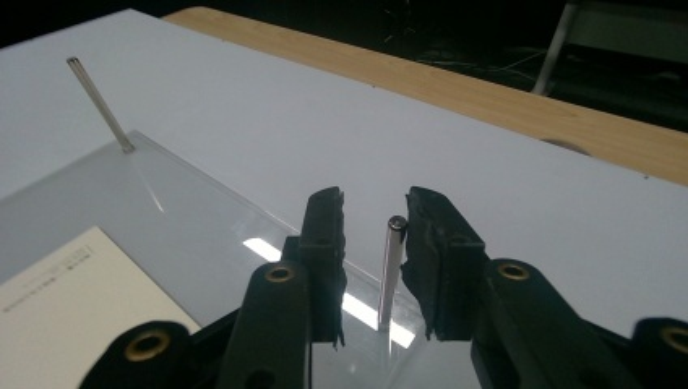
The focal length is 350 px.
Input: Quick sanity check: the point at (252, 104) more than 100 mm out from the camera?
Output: yes
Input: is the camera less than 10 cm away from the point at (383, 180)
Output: no
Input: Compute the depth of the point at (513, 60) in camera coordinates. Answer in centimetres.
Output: The camera is 167.6 cm from the point at (513, 60).
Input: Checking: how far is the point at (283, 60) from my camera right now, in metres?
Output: The depth is 0.345 m.
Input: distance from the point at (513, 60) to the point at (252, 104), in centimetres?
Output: It comes to 174.6 cm.
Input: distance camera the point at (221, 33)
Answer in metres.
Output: The point at (221, 33) sits about 0.454 m away.
